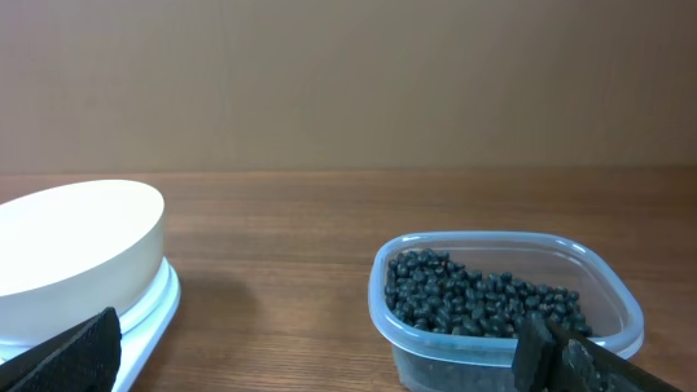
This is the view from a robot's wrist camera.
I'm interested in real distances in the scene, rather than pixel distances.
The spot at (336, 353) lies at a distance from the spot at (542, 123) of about 17.5in.
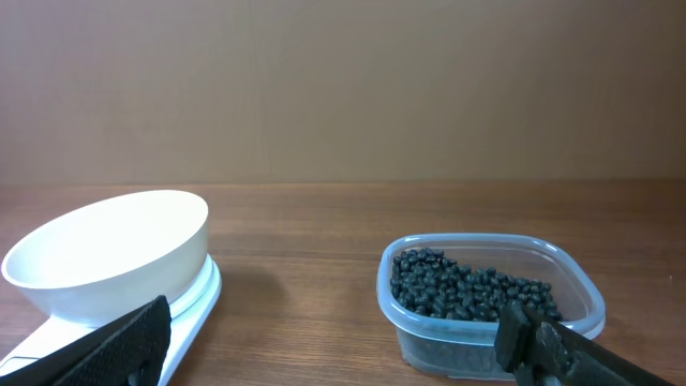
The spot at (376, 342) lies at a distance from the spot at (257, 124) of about 17.2in.
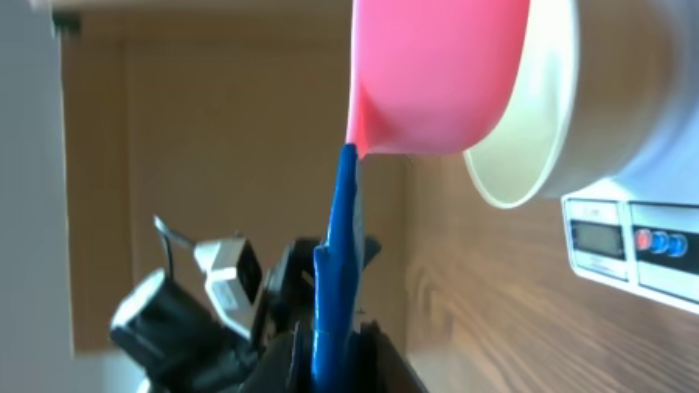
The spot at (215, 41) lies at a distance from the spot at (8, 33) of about 62.6in.
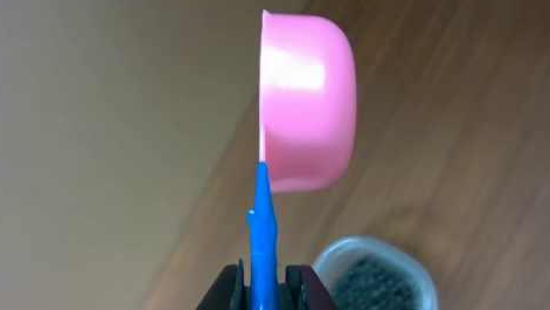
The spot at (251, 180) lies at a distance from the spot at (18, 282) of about 13.2in.
